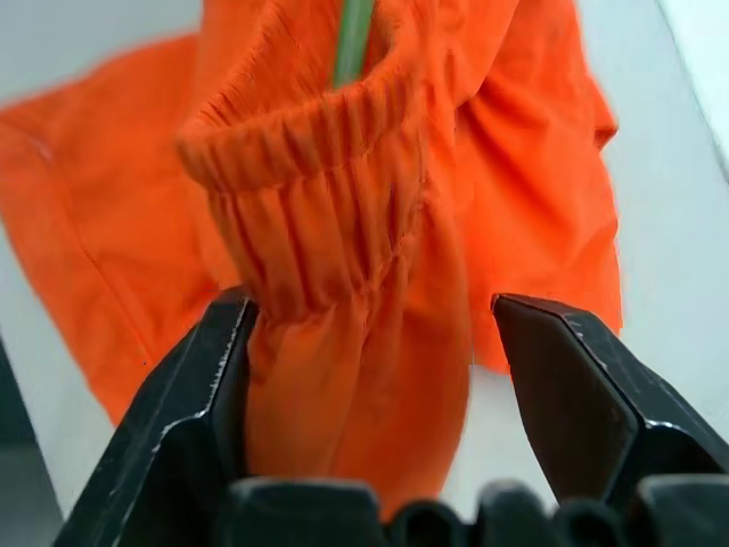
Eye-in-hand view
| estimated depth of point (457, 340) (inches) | 3.8 |
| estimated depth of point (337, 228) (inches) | 2.7 |
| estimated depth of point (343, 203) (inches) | 2.6 |
